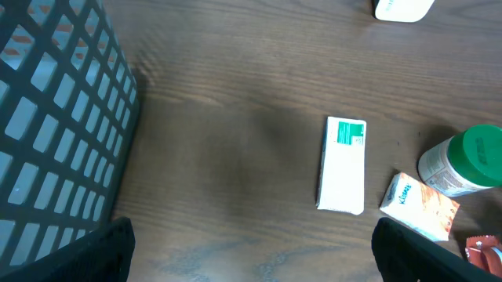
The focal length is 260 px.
The white box at pixel 340,193 appears at a camera distance of 30.3 cm.
To reach the white box at pixel 340,193, the hand has to go right.
